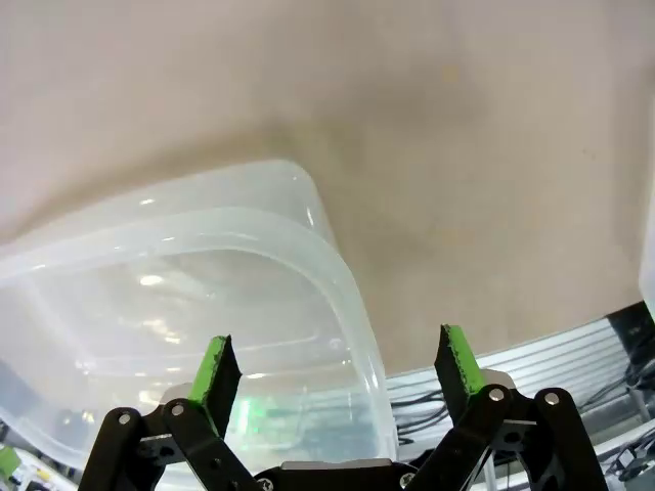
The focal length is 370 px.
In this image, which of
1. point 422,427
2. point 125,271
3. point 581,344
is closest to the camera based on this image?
point 125,271

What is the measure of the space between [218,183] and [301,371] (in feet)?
0.533

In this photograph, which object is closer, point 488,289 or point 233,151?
point 233,151

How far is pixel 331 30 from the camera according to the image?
0.479 feet

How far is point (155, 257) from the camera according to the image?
0.719ft

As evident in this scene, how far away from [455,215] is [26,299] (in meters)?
0.347

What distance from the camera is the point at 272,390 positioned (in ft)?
0.968

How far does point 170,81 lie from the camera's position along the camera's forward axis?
0.522 feet

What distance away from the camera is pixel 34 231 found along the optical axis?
215mm

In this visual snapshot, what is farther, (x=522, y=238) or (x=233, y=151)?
(x=522, y=238)

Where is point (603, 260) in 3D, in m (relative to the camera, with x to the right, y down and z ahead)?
(0.198, 0.005, 0.217)

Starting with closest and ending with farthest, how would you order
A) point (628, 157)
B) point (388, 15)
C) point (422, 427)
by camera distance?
1. point (388, 15)
2. point (628, 157)
3. point (422, 427)

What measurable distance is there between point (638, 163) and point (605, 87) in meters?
0.060

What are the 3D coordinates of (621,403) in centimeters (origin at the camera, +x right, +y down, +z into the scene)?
(62.0, 31.7, 56.1)

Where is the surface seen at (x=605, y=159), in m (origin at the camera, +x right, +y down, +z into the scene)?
(0.165, -0.056, 0.173)

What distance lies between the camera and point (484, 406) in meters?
0.094

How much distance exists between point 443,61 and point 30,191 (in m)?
0.266

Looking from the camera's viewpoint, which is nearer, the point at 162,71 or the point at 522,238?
the point at 162,71

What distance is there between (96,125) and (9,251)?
0.529ft

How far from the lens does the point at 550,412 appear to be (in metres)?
0.088

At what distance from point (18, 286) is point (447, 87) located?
0.353m

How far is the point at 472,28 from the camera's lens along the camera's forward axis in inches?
5.55

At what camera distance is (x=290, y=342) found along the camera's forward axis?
26.2 cm
